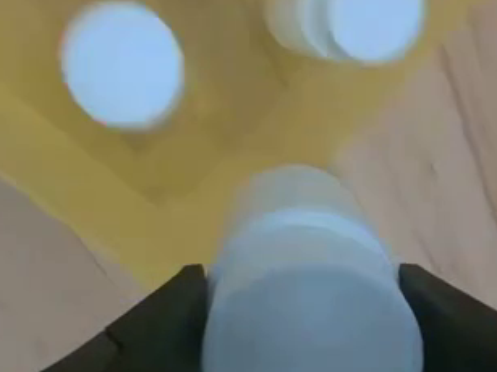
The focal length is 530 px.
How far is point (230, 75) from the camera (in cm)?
24.3
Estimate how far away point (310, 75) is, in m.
0.25
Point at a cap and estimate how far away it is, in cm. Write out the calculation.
Location: (122, 49)
Opposite edges: (121, 2), (121, 128)
Size in pixels = 128 - 2 = 126 px
Real size ≈ 3.8 cm
Distance = focal length · real size / size in pixels = 530 · 3.8 / 126 = 16.0 cm
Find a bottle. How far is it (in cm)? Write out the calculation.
Location: (311, 338)
Opposite edges: (212, 303), (415, 319)
Size in pixels = √((415 - 212)² + (319 - 303)²) = 204 px
Real size ≈ 3.1 cm
Distance = focal length · real size / size in pixels = 530 · 3.1 / 204 = 8.1 cm
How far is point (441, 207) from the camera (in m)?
0.29
